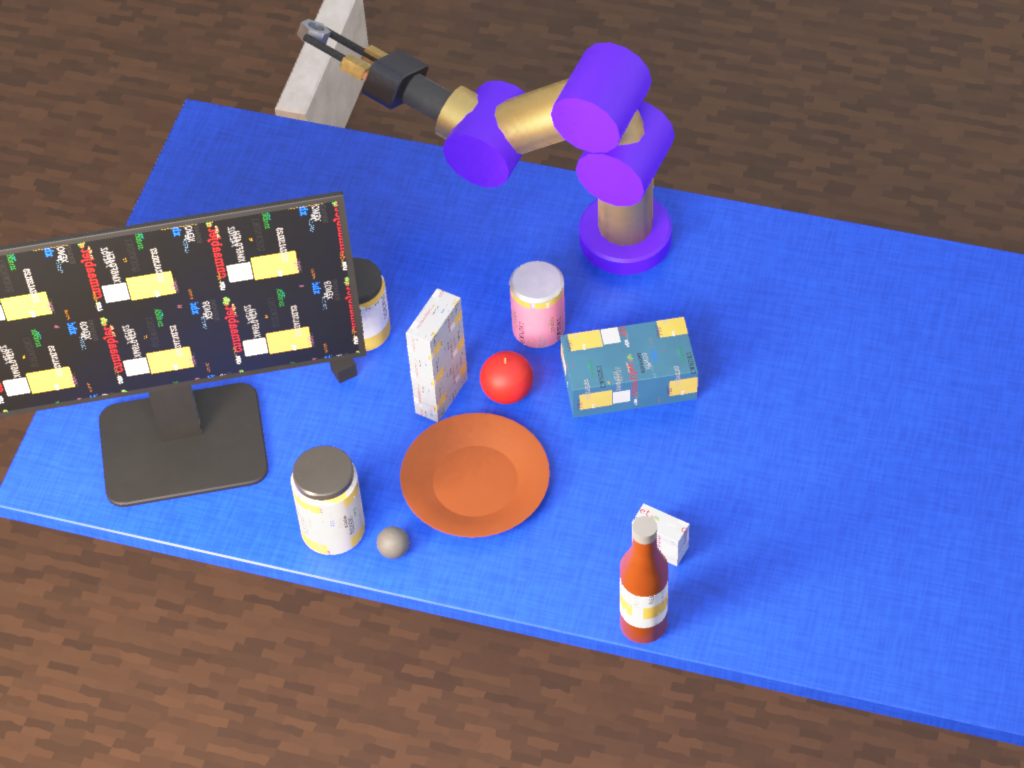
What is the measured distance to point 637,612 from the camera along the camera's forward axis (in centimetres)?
298.6

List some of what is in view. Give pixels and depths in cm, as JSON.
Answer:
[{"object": "box", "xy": [629, 367], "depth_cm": 322.2}]

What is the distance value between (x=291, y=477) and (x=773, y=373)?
0.693m

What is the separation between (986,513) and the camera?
3.142m

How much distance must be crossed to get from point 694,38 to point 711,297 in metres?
1.636

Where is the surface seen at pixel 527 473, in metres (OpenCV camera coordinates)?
(0.021, 0.120, 3.195)

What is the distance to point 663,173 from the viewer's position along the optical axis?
4.684m

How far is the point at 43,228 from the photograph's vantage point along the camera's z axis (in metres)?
4.661

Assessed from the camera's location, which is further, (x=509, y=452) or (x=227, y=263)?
(x=509, y=452)

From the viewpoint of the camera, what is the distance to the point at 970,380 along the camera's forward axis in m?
3.269

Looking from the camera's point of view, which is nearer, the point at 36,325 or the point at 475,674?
the point at 36,325

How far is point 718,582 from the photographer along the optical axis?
309.5cm

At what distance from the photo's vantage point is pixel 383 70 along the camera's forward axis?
10.830 ft

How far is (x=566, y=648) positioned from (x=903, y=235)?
1.037 m

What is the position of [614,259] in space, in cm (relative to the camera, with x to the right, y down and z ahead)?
(14.5, -17.6, 337.4)

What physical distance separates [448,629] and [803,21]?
159.0 centimetres

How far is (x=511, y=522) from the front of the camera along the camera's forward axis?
3140 mm

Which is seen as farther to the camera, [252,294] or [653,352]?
[653,352]
